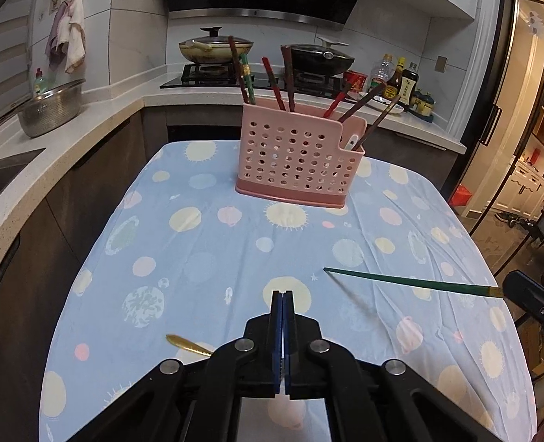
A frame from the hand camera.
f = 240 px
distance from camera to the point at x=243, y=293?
about 9.9 in
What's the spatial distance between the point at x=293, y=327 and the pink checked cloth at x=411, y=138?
not found
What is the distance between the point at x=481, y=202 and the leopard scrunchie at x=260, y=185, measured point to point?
not in this picture
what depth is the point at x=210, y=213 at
about 13.3 in
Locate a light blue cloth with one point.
x=203, y=254
